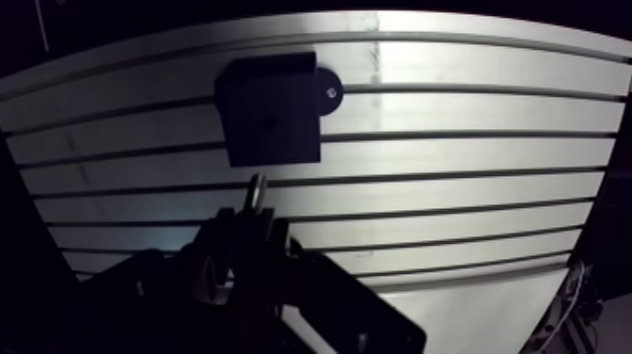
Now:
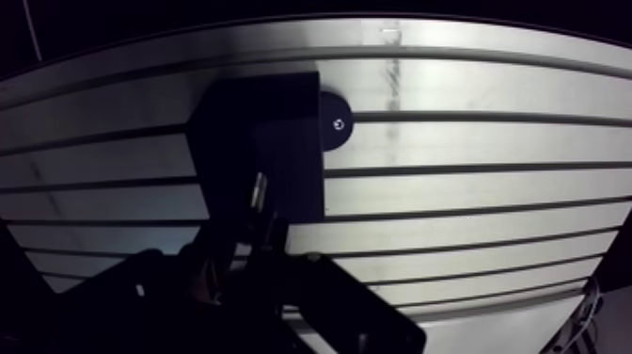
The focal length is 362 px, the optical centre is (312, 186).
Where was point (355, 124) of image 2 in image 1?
[345, 95]
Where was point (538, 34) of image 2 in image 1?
[492, 18]
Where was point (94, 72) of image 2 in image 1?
[134, 53]
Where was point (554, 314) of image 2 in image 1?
[541, 287]
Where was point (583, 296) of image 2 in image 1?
[567, 269]
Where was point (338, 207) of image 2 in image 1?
[331, 169]
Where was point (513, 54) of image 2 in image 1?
[472, 36]
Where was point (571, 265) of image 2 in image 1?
[552, 236]
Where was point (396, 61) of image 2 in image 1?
[376, 43]
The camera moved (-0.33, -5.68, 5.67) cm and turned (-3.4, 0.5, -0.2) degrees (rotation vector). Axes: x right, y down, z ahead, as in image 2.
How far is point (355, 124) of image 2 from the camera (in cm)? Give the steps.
Match in image 1: (345, 95)
Lens distortion: small
Corrected for the turn = (345, 95) rotated by (3.4, -0.5, 0.2) degrees = (343, 72)
Parallax in y = 72 − 124 = -52 px
Pixels from centre = 72 − 186 = -114 px
Depth = (focal length × move down − pixels from centre × move ahead) ÷ parallax = (362 × (-5.68) − (-114) × 5.67) ÷ (-52) = (-2056.16 − (-646.38)) ÷ (-52) = -1409.78 ÷ (-52) = 27.1 cm
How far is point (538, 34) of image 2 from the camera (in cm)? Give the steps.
Match in image 1: (492, 18)
Lens distortion: too large to triangulate
Depth by eye ≈ 21.0 cm
